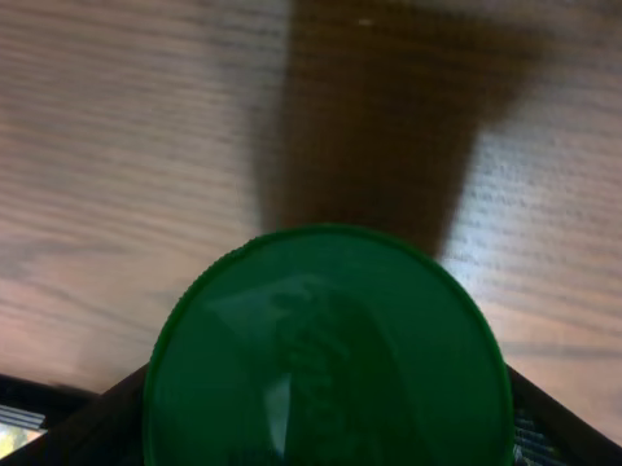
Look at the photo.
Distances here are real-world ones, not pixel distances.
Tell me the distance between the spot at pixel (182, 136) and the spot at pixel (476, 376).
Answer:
10.1 centimeters
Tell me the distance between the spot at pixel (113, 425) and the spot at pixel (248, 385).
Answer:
2.2 centimeters
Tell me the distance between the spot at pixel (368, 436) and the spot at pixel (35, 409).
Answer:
35.5 centimeters
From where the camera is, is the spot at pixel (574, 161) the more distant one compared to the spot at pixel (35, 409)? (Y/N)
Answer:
N
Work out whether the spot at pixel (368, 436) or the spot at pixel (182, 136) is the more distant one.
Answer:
the spot at pixel (182, 136)
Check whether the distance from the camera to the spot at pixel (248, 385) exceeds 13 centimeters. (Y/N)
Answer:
N
